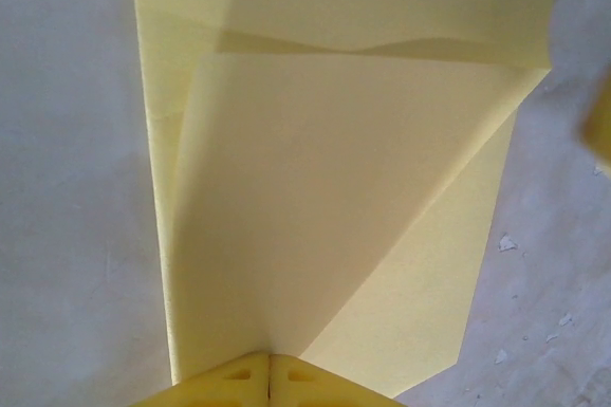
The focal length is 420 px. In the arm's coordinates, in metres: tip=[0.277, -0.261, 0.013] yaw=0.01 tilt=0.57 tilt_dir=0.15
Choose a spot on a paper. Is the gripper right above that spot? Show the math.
Paper: at (311, 163)
Going straight down, the gripper lands at: (266, 372)
Offset right in the image ≈ 0.009 m
Offset up in the image ≈ 0.048 m
Image right, in the arm's axes = (cos(yaw), sin(yaw)) = (cos(0.01), sin(0.01)) = (1.000, 0.010)
Image up, in the arm's axes = (-sin(yaw), cos(yaw)) = (-0.010, 1.000)
Move = offset right × image right + offset up × image up = 0.009 × (1.000, 0.010) + 0.048 × (-0.010, 1.000) = (0.009, 0.048) m
Goal = tip + move = (0.277, -0.261) + (0.009, 0.048) = (0.286, -0.213) m
Length of the move = √(0.009² + 0.048²) = 0.049 m
Lined up (within 0.02 m)? 0.049 ≥ 0.02, so no
